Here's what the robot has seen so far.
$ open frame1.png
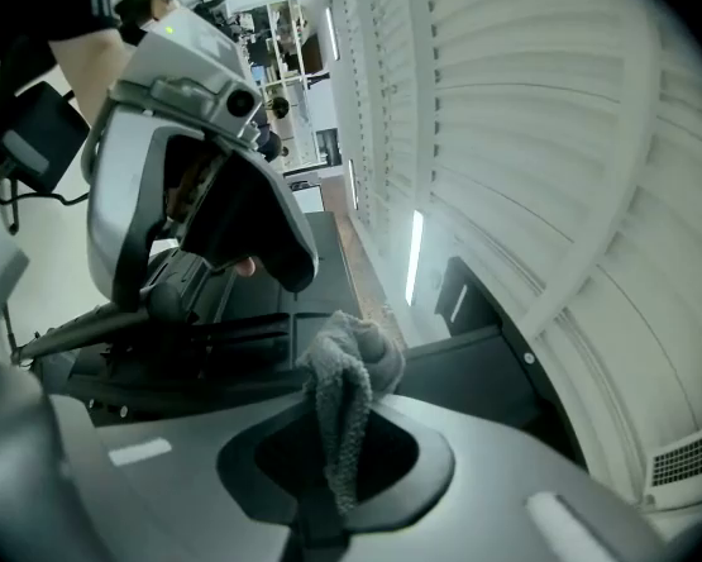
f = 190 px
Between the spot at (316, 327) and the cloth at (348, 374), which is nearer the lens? The cloth at (348, 374).
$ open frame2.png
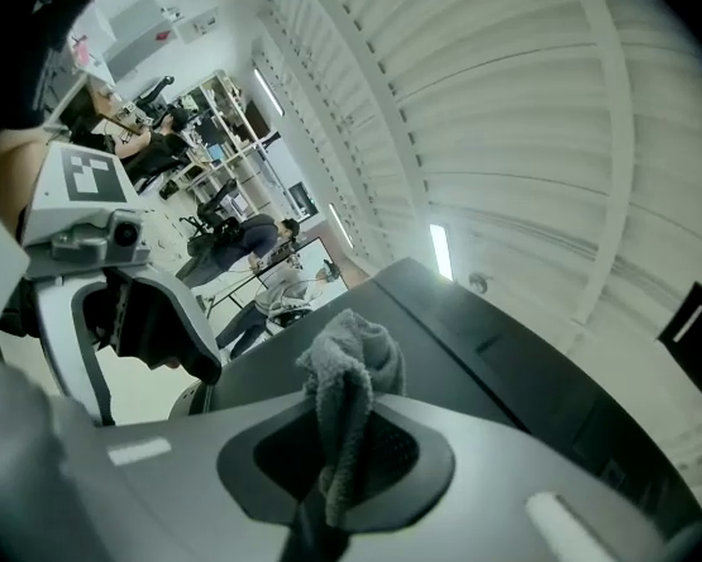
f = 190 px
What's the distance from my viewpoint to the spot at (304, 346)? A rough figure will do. Estimated at 343mm.
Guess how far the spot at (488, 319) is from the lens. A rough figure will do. Close to 253mm.
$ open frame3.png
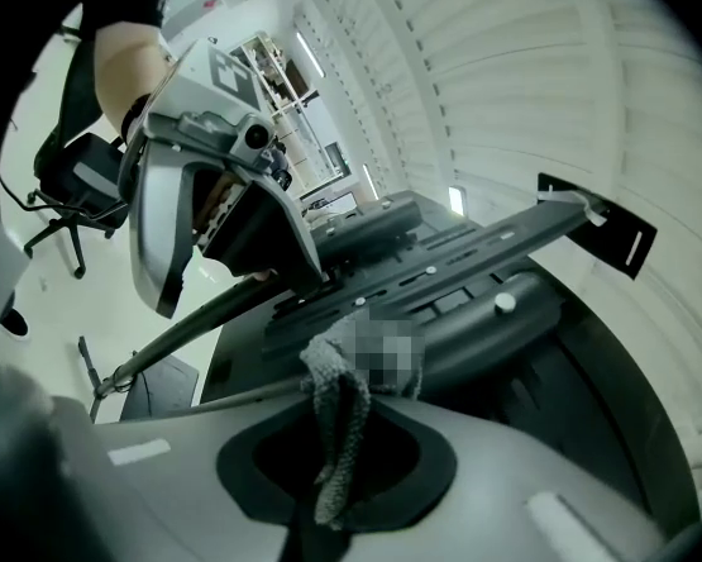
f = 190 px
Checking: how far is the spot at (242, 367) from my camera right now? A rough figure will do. Depth: 287mm.
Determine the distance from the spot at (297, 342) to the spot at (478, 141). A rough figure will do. Looks like 2241mm.
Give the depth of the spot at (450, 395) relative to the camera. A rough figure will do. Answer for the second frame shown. About 183mm from the camera.
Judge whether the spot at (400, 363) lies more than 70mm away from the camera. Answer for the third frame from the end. yes
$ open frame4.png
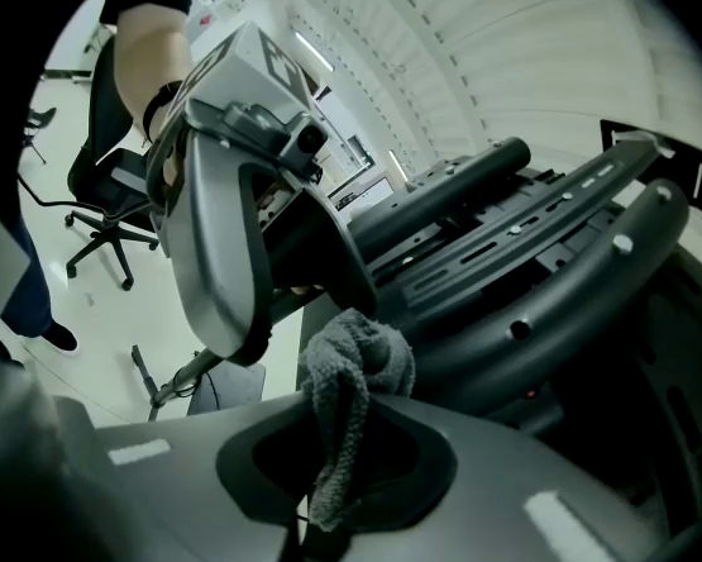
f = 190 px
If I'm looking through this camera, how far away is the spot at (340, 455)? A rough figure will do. About 77mm.
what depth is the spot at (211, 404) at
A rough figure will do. The camera is 397mm from the spot at (211, 404).
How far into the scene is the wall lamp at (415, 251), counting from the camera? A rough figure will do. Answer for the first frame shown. Approximately 1796mm.
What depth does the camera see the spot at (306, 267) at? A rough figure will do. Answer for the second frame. It's about 2300mm away.
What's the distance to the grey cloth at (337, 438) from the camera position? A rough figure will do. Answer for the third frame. Somewhere near 75mm.
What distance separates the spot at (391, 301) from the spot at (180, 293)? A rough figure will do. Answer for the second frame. The distance is about 313mm.
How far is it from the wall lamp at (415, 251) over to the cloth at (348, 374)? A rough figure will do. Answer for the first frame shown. Straight line: 1855mm.
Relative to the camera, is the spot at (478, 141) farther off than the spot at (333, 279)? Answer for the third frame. yes
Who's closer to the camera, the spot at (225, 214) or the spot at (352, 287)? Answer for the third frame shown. The spot at (225, 214), by the look of it.
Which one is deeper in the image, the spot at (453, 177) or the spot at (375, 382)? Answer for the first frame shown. The spot at (453, 177) is further.
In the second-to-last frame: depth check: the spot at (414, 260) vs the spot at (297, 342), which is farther The spot at (414, 260) is further away.
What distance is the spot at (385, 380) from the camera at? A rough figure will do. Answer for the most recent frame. Roughly 101mm from the viewpoint.
